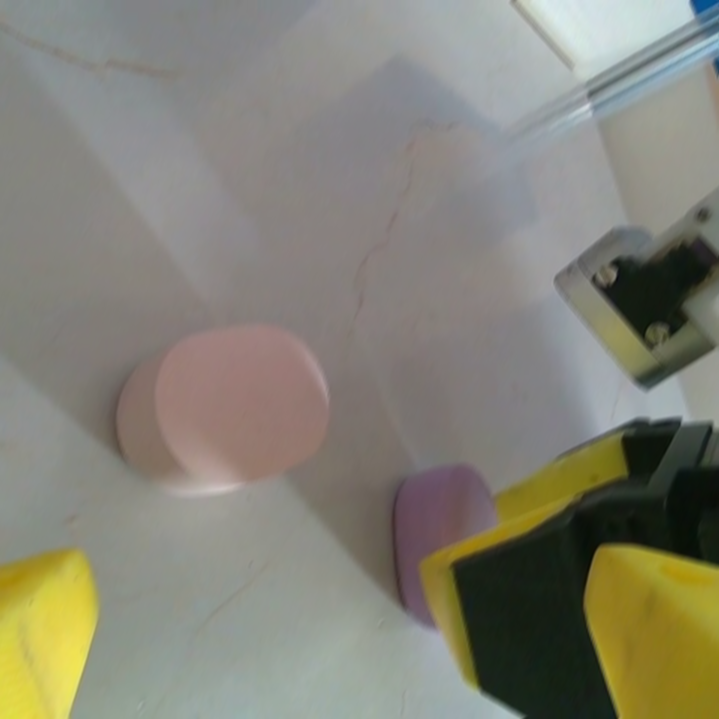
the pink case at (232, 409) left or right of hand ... left
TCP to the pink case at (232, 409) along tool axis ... 0.056 m
